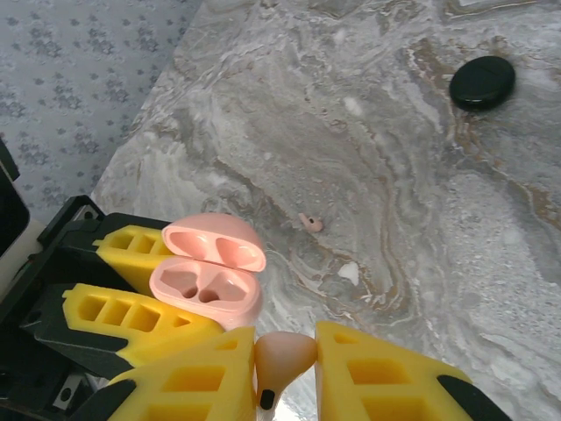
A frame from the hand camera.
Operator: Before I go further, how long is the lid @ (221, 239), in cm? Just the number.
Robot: 4.3
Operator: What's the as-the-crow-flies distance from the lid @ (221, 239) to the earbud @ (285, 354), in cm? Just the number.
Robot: 6.9
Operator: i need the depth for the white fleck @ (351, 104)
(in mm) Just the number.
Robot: 370
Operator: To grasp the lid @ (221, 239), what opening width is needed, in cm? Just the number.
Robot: 2.2
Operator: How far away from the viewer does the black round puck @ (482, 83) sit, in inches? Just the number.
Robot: 11.0
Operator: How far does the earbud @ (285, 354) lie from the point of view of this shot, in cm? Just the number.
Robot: 8.6
